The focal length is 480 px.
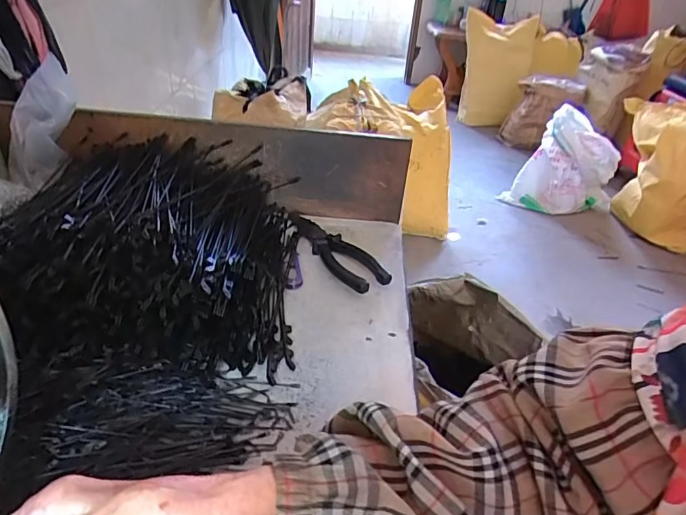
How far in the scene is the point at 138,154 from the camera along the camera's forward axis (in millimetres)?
568

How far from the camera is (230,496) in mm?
217

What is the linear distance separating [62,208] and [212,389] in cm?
22.8

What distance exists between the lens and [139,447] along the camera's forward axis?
1.090 ft

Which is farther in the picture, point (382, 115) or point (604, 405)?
point (382, 115)

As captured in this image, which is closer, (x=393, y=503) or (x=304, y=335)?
(x=393, y=503)

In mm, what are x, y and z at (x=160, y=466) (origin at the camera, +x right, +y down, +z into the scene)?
(-122, 140, 324)

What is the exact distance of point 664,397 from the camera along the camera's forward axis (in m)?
0.23

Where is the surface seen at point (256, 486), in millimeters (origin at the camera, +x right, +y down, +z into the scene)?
(-40, 107, 225)

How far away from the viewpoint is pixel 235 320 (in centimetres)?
41.3

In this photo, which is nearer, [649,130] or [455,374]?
[455,374]

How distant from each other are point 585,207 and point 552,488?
251.1cm

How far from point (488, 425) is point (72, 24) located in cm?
117.5

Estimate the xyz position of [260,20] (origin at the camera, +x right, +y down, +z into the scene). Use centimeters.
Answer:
(-38.1, -110.1, 224.0)

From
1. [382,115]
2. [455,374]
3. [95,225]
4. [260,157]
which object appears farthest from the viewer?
[382,115]

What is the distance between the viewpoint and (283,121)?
1506 millimetres

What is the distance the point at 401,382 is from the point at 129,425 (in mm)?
212

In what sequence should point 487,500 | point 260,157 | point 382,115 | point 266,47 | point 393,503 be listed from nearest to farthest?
point 393,503
point 487,500
point 260,157
point 382,115
point 266,47

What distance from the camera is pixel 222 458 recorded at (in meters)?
0.34

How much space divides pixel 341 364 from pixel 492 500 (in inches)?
7.63

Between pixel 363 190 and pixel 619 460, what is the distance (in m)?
0.45

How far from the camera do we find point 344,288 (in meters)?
0.51

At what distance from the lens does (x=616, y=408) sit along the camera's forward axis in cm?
24.0
